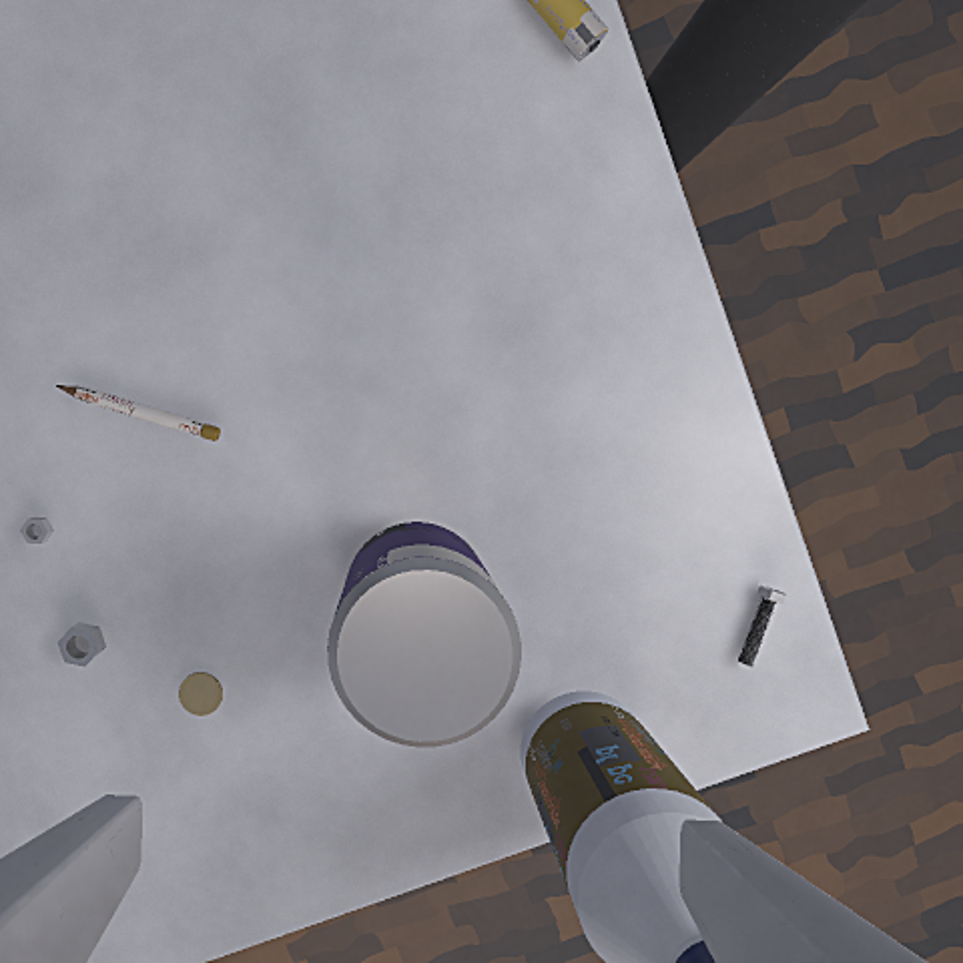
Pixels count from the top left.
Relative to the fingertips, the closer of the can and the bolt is the can.
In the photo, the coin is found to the left of the gripper.
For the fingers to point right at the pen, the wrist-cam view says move up.
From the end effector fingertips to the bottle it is 15.3 centimetres.
